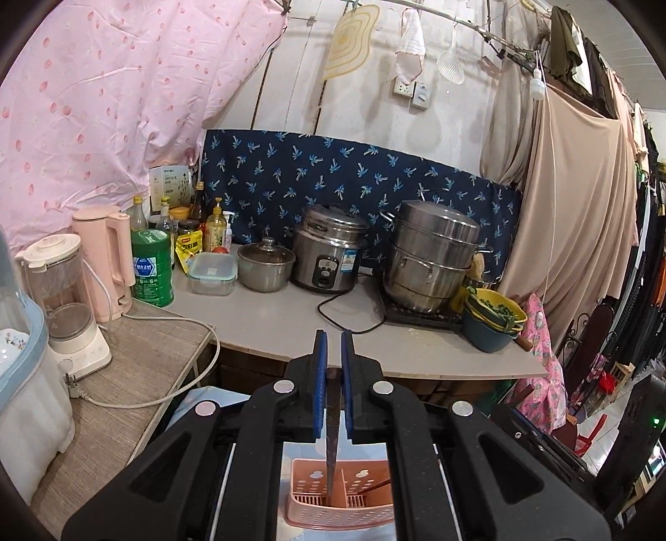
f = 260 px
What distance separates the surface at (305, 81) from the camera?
The surface at (305, 81) sits about 91.4 centimetres away.
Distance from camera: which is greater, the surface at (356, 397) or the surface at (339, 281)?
The surface at (339, 281) is the farther one.
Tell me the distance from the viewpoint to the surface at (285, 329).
The surface at (285, 329) sits about 63.9 centimetres away.
